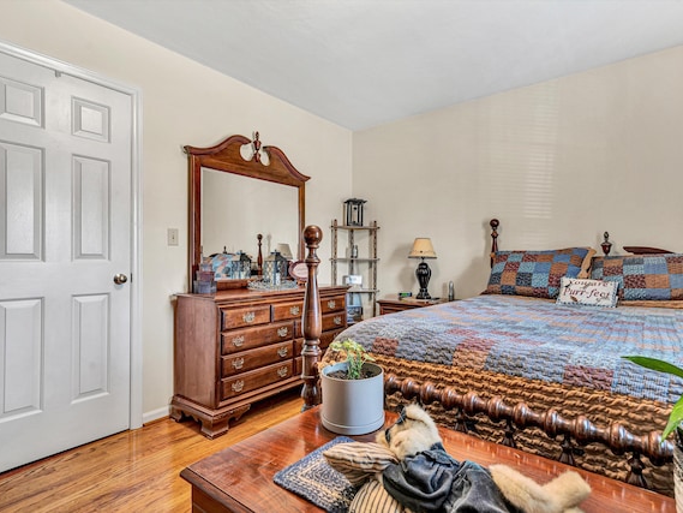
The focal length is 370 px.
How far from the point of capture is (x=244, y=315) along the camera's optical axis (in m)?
2.39

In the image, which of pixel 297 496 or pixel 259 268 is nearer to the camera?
pixel 297 496

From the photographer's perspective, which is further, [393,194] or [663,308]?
[393,194]

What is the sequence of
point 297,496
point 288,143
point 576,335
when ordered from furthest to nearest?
point 288,143 → point 576,335 → point 297,496

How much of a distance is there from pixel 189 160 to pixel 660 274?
10.2ft

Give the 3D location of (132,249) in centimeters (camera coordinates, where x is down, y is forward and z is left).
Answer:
(-4, 234, 128)

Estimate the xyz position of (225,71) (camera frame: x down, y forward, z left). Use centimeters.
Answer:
(-139, 283, 87)

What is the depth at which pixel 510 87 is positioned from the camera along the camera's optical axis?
3.05 metres

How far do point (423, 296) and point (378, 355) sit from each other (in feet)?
7.03

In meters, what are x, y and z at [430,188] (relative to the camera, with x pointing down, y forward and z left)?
(-0.67, 3.59, -0.87)

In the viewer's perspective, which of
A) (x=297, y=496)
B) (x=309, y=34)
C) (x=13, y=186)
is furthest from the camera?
(x=309, y=34)

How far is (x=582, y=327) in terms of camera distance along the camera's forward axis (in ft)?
4.87

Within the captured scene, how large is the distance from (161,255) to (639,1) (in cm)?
320

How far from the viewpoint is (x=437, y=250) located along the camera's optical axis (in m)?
3.52

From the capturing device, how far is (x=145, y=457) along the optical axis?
6.53 feet

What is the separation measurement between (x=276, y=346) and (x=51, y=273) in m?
1.34

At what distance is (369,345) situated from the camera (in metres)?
1.39

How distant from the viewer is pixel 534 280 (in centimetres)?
251

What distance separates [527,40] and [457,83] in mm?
674

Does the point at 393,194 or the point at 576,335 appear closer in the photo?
the point at 576,335

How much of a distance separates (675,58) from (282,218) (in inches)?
122

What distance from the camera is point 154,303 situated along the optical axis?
246 cm

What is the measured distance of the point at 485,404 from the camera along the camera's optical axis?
100 centimetres
